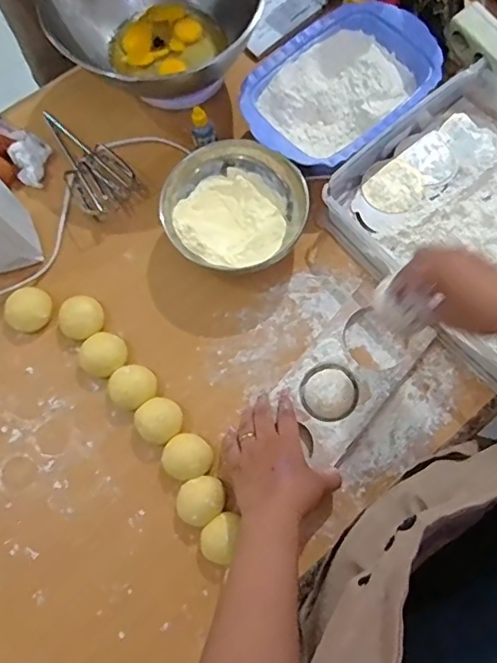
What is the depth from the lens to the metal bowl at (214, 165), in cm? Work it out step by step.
Edges: (159, 206), (309, 206)
Physical span across the view: about 18.4 cm
Apparent span = 309 - 159 = 150 px
Focal length: about 530 px
Distance = focal length * physical span / apparent span = 530 * 18.4 / 150 = 65.0 cm
